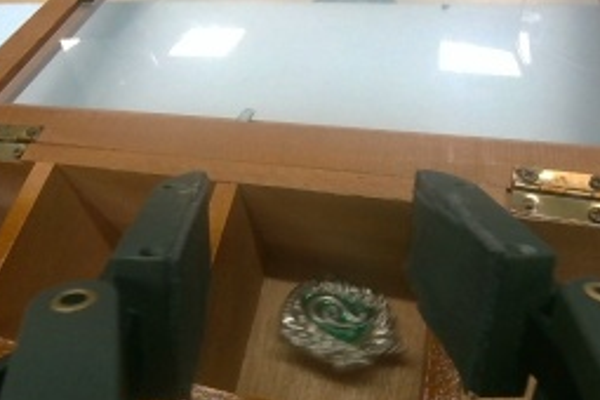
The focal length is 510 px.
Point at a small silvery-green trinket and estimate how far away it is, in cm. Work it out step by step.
Location: (335, 316)
Opposite edges: (288, 297), (397, 351)
Size in the image = sqrt((397 - 288)^2 + (351 - 297)^2) = 122 px
Real size: about 3.9 cm
Depth = focal length * real size / size in the image = 510 * 3.9 / 122 = 16.3 cm
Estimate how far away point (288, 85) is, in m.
0.223
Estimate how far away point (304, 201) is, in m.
0.146
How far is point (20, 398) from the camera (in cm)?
5.6
